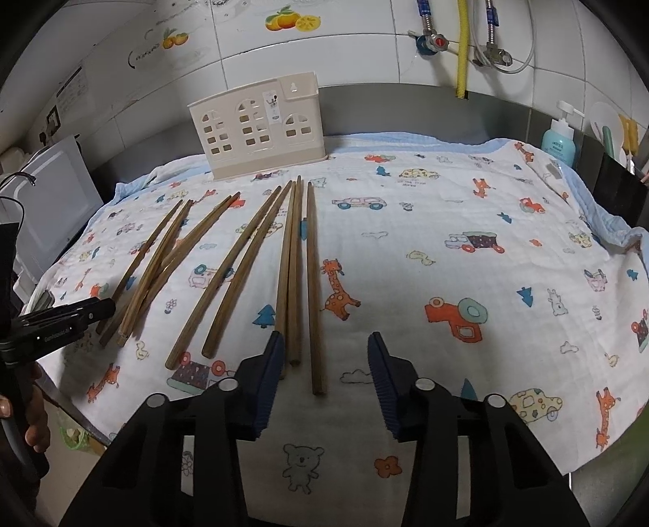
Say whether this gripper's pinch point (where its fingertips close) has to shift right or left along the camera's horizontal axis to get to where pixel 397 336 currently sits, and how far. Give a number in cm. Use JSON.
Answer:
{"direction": "right", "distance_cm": 4.3}

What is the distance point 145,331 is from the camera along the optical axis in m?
0.169

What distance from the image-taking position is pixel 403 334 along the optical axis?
0.471 feet

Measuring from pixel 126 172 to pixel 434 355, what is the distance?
28.69 inches

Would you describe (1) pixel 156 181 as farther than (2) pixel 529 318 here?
Yes

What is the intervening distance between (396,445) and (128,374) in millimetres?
194

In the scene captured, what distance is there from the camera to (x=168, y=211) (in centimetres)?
32.3

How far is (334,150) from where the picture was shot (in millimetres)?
384

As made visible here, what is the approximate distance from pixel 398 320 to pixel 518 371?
0.088 meters

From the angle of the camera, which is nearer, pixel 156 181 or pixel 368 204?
pixel 368 204

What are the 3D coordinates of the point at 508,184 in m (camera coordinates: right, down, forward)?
(0.258, -0.128, 0.261)

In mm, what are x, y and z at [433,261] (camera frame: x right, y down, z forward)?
(85, -11, 182)

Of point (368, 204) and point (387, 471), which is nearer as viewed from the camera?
point (387, 471)

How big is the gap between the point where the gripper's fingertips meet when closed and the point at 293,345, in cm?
2.6

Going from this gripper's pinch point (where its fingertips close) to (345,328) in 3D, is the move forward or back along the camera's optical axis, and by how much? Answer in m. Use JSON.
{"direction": "forward", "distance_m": 0.024}

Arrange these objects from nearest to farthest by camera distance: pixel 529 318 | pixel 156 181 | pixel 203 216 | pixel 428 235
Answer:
pixel 529 318
pixel 428 235
pixel 203 216
pixel 156 181

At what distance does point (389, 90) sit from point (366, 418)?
1.585ft

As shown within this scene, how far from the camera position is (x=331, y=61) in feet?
1.087

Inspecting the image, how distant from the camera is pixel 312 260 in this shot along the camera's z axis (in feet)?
0.634

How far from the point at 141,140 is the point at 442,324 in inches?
26.61

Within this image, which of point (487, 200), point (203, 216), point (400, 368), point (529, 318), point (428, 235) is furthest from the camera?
point (203, 216)

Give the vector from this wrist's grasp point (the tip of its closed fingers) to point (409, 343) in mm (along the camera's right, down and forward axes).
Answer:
(49, 4, 9)

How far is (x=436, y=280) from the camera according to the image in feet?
0.551

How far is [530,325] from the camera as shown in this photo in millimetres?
128

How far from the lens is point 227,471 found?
0.040 m

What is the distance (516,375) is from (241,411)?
148 millimetres

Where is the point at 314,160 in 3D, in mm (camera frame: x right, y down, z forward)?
(-15, -175, 353)
